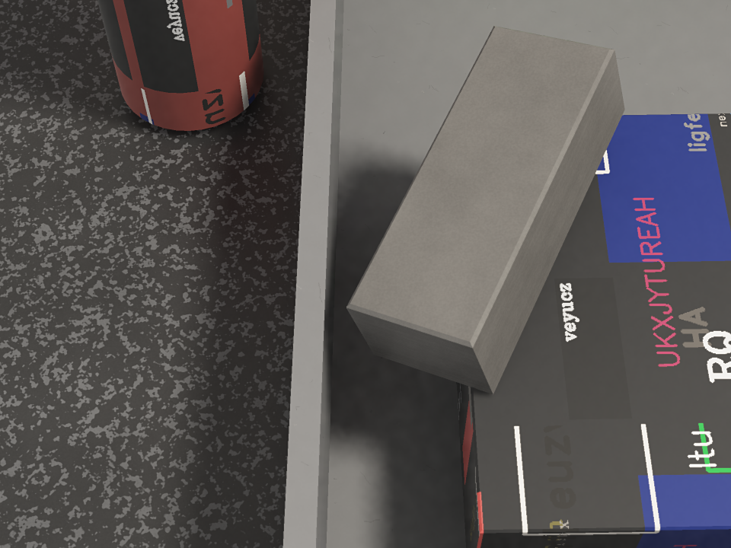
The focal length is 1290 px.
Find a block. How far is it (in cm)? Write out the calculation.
Pixel: (490, 208)
Edge pixels: (412, 366), (563, 40)
Size in pixels = √((563 − 412)² + (366 − 40)²) = 359 px
Actual size ≈ 12.6 cm
Distance = focal length × actual size / size in pixels = 1290 × 12.6 / 359 = 45.3 cm
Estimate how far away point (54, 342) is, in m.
0.51
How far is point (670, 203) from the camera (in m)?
0.47
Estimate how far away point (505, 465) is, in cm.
41.8
